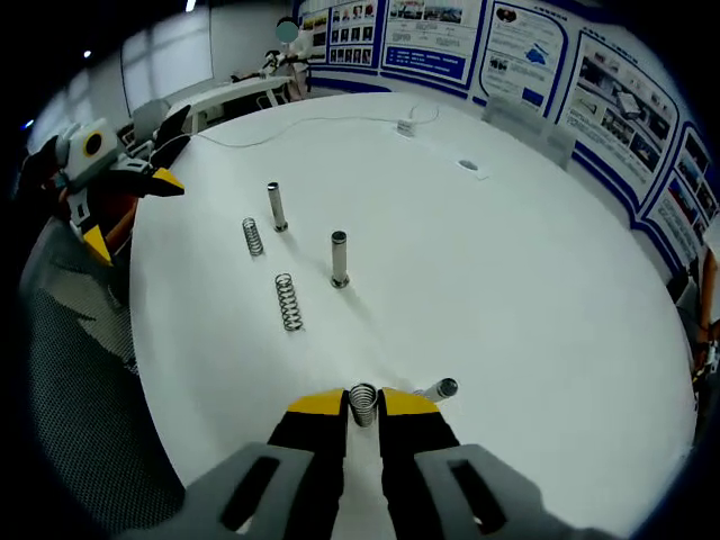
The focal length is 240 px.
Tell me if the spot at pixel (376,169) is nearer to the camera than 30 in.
yes
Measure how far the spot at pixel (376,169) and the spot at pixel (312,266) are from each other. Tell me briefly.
Around 8.5 in, point to point.
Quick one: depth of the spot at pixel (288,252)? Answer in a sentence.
The spot at pixel (288,252) sits about 9.3 in away.
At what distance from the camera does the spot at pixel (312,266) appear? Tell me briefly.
Somewhere near 9.0 in.
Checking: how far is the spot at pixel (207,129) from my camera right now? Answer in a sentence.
It's roughly 20.8 in from the lens.
